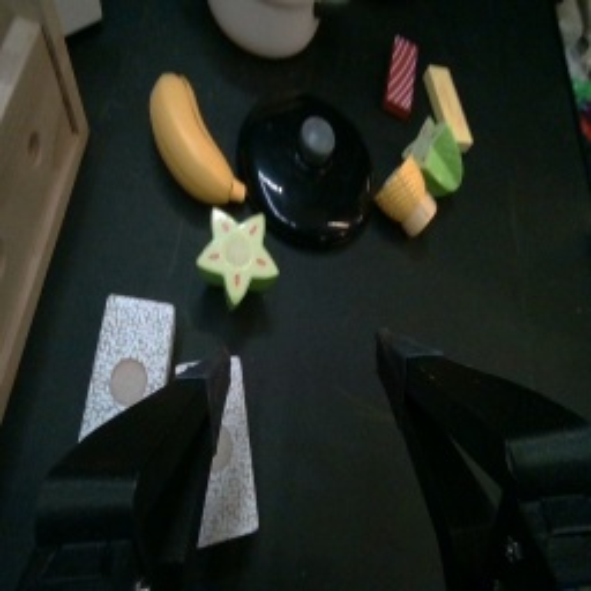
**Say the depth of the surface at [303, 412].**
21.6 cm

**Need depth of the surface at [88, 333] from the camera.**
19.8 cm

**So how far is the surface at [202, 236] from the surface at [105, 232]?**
5.8 cm

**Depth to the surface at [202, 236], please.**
23.5 cm

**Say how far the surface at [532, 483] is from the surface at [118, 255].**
21.8 cm

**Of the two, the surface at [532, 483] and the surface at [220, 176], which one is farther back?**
the surface at [220, 176]

